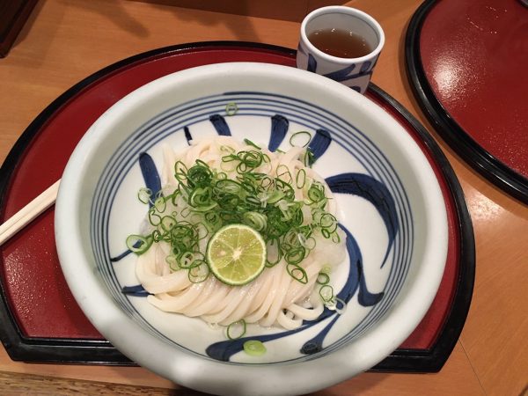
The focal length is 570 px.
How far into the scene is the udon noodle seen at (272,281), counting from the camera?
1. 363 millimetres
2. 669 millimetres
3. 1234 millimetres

1. 363 millimetres

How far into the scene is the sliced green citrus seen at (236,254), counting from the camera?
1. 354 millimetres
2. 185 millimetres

1. 354 millimetres

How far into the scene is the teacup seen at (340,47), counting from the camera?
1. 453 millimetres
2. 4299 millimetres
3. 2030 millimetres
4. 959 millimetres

1. 453 millimetres

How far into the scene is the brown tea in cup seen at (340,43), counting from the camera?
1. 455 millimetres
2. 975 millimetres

1. 455 millimetres

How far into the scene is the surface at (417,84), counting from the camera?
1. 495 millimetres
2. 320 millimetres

1. 495 millimetres

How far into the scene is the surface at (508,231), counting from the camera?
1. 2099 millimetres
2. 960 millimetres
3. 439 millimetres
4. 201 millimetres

3. 439 millimetres

